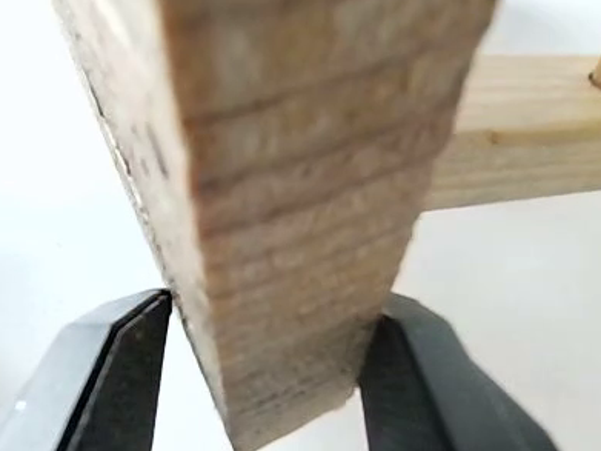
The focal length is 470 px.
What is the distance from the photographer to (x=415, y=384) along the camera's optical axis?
65mm

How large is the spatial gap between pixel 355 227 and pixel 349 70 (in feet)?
0.069

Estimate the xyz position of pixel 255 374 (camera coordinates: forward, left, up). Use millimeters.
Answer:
(74, 7, -25)

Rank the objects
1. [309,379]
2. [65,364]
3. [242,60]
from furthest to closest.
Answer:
[309,379] > [65,364] > [242,60]

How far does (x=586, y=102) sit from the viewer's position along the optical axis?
100 mm

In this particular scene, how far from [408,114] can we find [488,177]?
0.145 ft

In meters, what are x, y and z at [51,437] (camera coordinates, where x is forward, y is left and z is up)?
(0.052, 0.030, -0.025)

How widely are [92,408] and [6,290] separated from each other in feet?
0.722

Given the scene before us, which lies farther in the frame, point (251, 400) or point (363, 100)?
point (251, 400)

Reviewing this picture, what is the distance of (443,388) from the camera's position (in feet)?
0.207

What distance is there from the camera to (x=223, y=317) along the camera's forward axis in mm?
61

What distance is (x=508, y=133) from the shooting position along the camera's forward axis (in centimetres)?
8.6

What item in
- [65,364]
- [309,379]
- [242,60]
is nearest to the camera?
[242,60]

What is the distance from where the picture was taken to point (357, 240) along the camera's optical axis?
6.2 centimetres

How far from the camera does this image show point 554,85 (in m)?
0.103

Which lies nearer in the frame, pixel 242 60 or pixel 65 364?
pixel 242 60

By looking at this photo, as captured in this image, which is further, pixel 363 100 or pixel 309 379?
pixel 309 379

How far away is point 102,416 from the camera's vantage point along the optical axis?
6.0 cm

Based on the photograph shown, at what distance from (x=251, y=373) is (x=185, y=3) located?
0.055 m

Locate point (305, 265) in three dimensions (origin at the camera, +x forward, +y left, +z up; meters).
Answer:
(0.062, -0.001, -0.005)

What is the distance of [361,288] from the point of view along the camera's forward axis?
0.069 m

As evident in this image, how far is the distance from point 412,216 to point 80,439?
0.167ft
